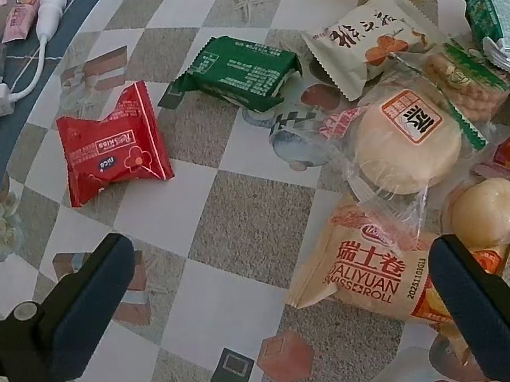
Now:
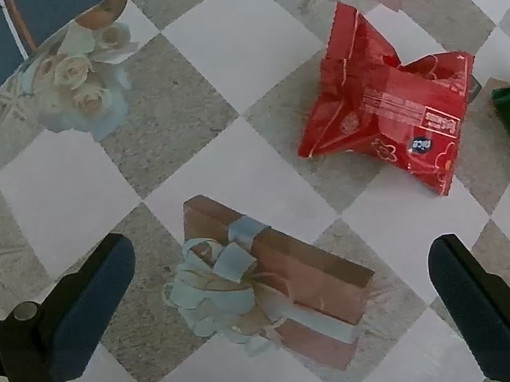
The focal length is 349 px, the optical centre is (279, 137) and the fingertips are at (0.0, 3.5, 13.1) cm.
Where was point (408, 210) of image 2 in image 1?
[150, 201]
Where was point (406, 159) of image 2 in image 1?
[105, 177]
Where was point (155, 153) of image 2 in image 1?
[36, 245]
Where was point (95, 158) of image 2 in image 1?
[19, 263]
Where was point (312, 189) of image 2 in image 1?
[96, 221]
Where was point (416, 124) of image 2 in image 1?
[97, 154]
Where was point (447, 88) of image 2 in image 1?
[118, 117]
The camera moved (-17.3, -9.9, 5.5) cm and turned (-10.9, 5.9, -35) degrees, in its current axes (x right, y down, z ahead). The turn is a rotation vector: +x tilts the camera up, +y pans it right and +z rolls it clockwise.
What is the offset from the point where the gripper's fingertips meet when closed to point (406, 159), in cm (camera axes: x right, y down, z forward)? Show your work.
Match in image 1: (105, 177)
Lens distortion: too large to triangulate
Depth ≈ 14.0 cm
Right of the camera ≈ 5.4 cm
Down from the camera ≈ 0.9 cm
From the fingertips = (right, down, depth) − fingertips = (5.4, 0.9, 14.0) − (0.0, 3.5, 13.1) = (5.4, -2.6, 0.9) cm
If I closed now, would that point be between the fingertips? no
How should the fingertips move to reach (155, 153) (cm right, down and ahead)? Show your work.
Match in image 1: (36, 245)
Lens distortion: too large to triangulate
Depth ≈ 15.8 cm
Right of the camera ≈ -5.9 cm
Down from the camera ≈ 0.8 cm
From the fingertips = (right, down, depth) − fingertips = (-5.9, 0.8, 15.8) − (0.0, 3.5, 13.1) = (-5.9, -2.7, 2.7) cm
If I closed now, would that point be between the fingertips? no
